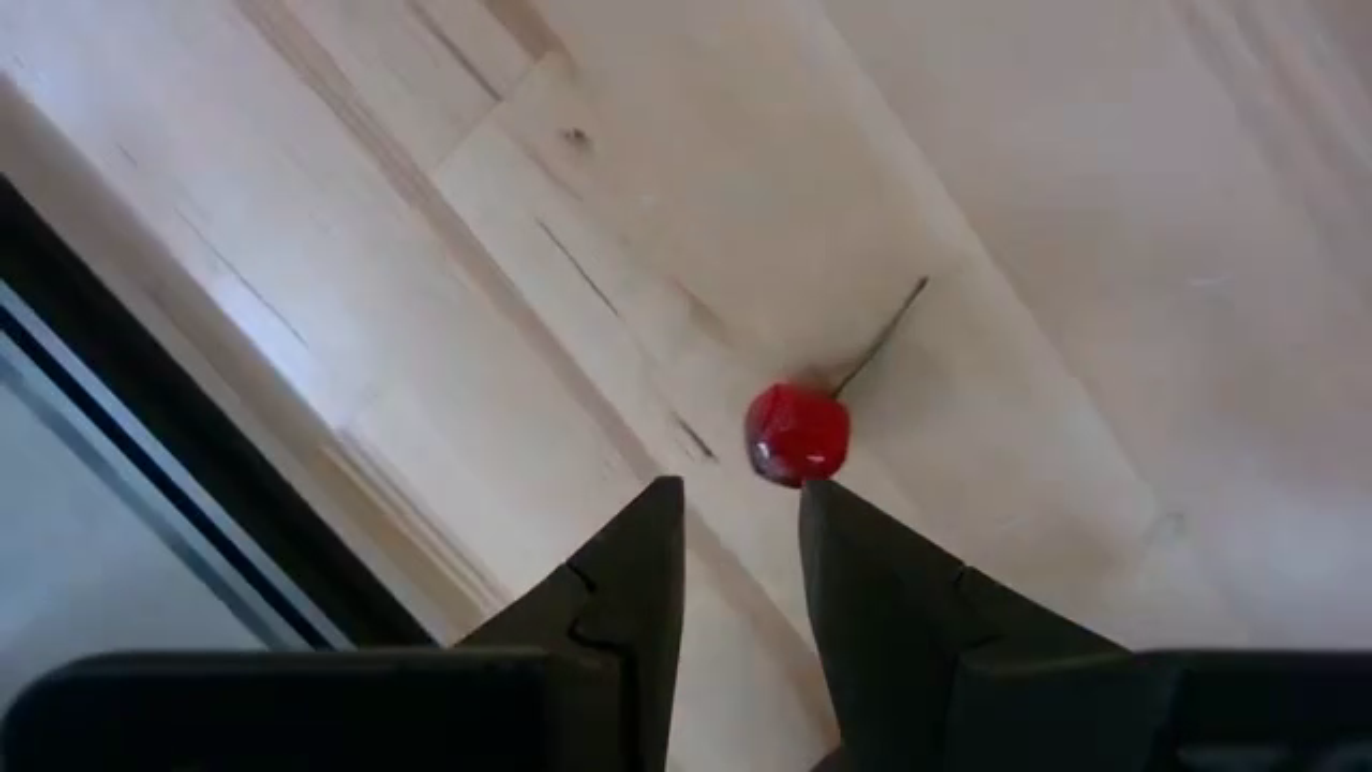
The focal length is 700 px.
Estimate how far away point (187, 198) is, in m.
0.176
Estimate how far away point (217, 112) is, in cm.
16.6
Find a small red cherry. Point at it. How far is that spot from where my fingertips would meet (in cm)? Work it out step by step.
Where the fingertips would meet: at (755, 513), depth ≈ 11.0 cm
Small red cherry: at (798, 432), depth ≈ 14.6 cm
Forward = object depth − fingertip depth = 14.6 − 11.0 = 3.6 cm
Right of the fingertips ≈ 1.2 cm
Down from the fingertips ≈ -1.1 cm
Straight-line distance = √(forward² + right² + down²) = √(3.6² + 1.2² + (-1.1)²) = 4.0 cm
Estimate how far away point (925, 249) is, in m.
0.145
